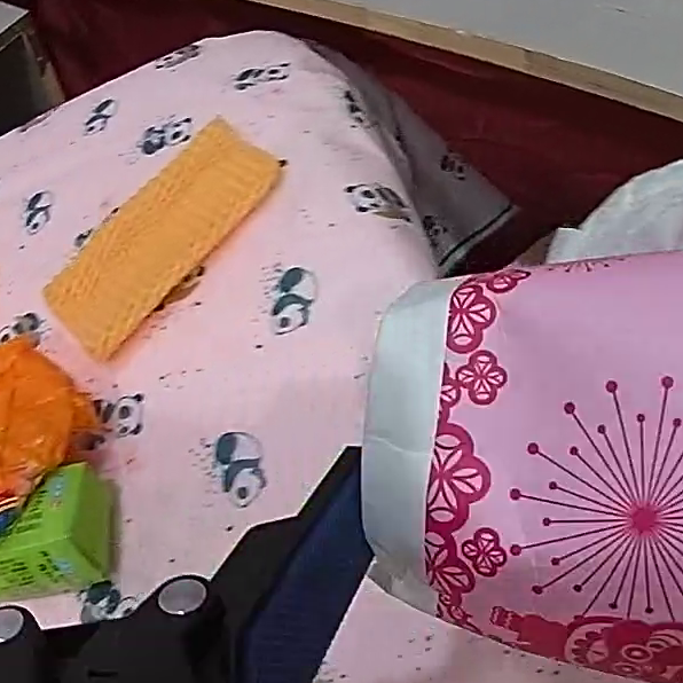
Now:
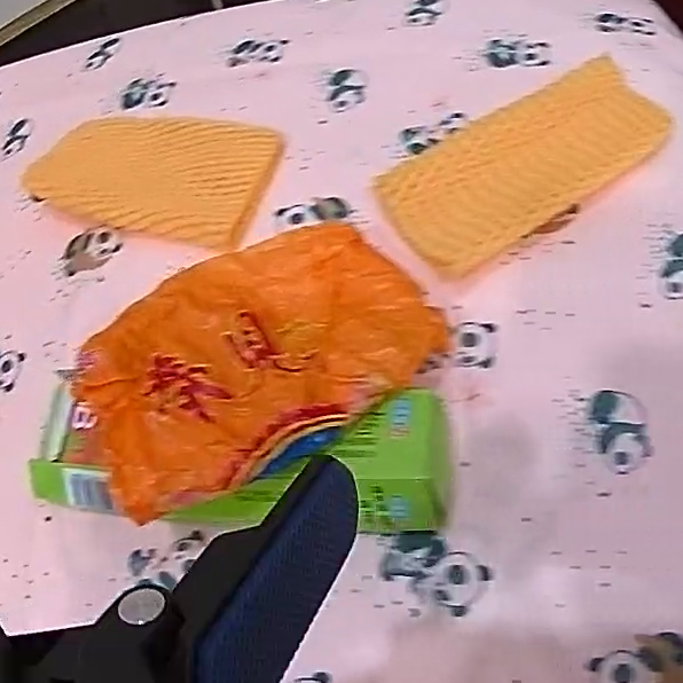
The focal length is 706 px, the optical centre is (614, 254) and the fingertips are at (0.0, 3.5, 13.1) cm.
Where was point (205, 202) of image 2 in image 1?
out of view
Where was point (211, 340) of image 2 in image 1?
out of view
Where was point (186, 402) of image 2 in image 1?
out of view
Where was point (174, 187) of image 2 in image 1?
out of view
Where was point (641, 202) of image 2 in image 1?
[257, 247]
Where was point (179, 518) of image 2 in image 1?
out of view
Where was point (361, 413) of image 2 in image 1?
[28, 493]
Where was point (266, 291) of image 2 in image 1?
out of view
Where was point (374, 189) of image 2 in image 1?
[45, 298]
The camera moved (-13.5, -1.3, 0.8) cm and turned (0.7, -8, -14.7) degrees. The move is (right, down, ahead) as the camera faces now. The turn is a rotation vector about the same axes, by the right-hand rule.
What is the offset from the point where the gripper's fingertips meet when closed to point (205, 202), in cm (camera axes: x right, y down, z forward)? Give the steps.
Same point in image 1: out of view, so can't triangulate
Depth by eye ≈ 28.3 cm
Right of the camera ≈ -18.7 cm
Down from the camera ≈ -2.4 cm
Offset = (right, down, depth) − fingertips = (-18.7, -2.4, 28.3) − (0.0, 3.5, 13.1) = (-18.7, -5.9, 15.2) cm
Between the fingers? no
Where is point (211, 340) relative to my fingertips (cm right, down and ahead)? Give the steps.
Same point in image 1: out of view, so can't triangulate
Depth by eye ≈ 21.1 cm
Right of the camera ≈ -13.7 cm
Down from the camera ≈ 2.9 cm
Offset = (right, down, depth) − fingertips = (-13.7, 2.9, 21.1) − (0.0, 3.5, 13.1) = (-13.7, -0.6, 8.0) cm
Between the fingers? no
